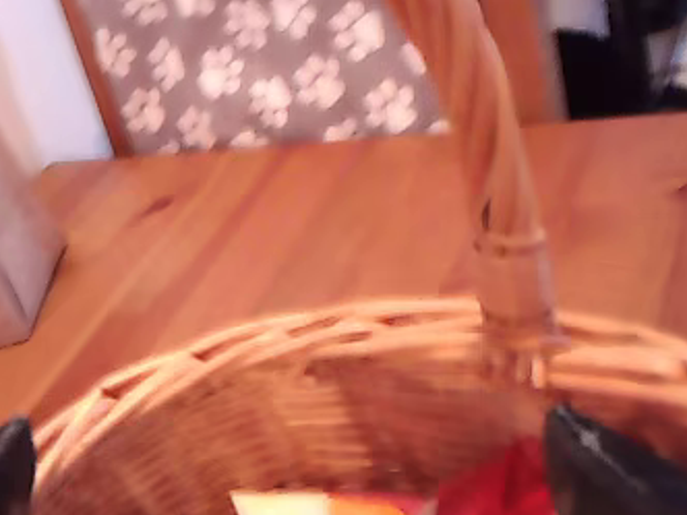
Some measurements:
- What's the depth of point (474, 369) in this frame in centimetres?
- 22.1 cm
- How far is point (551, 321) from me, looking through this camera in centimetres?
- 20.9 cm
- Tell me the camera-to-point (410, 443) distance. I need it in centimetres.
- 24.7 cm
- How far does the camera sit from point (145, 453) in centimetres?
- 25.9 cm
